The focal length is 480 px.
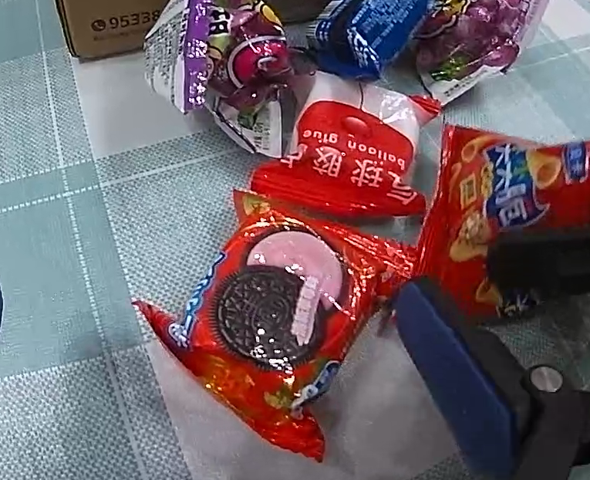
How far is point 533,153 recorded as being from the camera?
162 millimetres

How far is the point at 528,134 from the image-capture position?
11.20 inches

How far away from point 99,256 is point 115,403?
0.228 feet

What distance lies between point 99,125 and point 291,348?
0.167 metres

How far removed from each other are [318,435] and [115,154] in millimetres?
170

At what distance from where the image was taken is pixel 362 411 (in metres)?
0.187

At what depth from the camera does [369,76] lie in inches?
8.90

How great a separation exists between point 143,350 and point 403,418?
0.112 metres

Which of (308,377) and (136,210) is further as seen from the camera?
(136,210)

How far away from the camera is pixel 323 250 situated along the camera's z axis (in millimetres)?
173

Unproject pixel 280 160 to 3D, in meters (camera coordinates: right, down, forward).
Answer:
(-0.007, -0.036, 0.216)

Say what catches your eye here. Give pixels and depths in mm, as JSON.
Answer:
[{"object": "Oreo pack", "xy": [274, 311], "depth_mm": 162}]

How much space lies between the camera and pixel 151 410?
178 mm

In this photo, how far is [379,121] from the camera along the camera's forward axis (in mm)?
231

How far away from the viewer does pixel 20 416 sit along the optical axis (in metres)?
0.163

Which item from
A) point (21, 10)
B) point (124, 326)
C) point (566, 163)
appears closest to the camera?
point (566, 163)

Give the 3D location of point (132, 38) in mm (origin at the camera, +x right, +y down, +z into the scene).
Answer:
(-98, -123, 261)

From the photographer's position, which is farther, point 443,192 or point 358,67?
point 358,67
